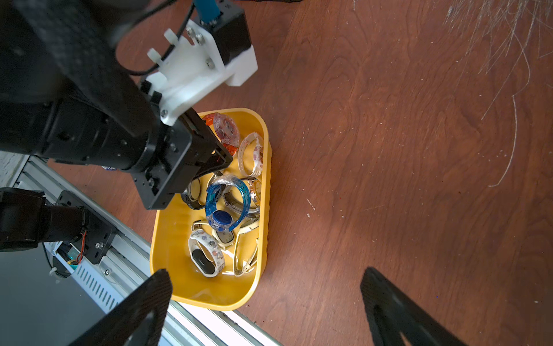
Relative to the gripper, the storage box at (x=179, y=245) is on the left.
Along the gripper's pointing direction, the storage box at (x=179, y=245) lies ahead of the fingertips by 154 mm.
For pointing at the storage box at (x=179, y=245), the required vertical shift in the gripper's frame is down.
